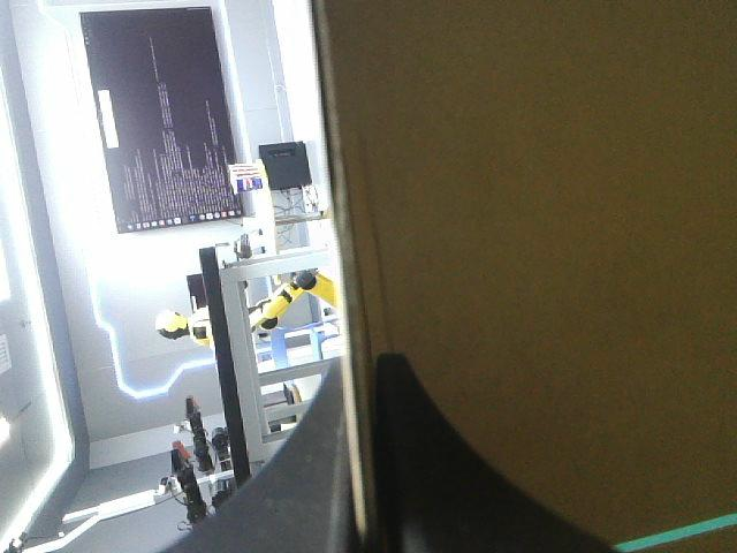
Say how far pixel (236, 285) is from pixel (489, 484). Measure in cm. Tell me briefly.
The real-world distance between pixel (236, 285) and pixel (489, 484) is approximately 174.2 cm.
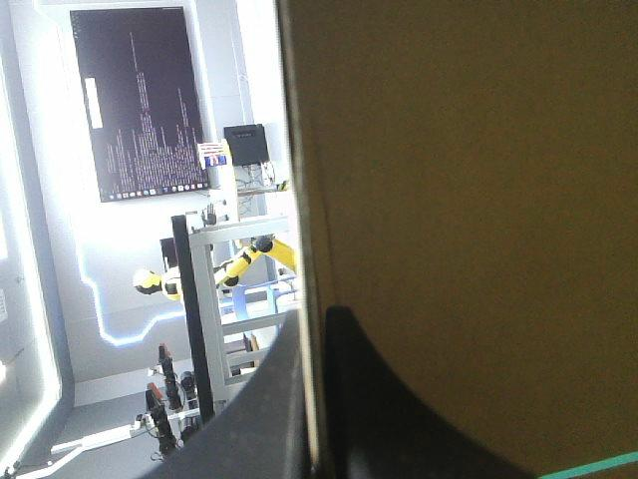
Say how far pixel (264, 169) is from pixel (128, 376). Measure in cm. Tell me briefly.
The real-world distance between pixel (264, 169) and pixel (128, 376) is approximately 229.5 cm.
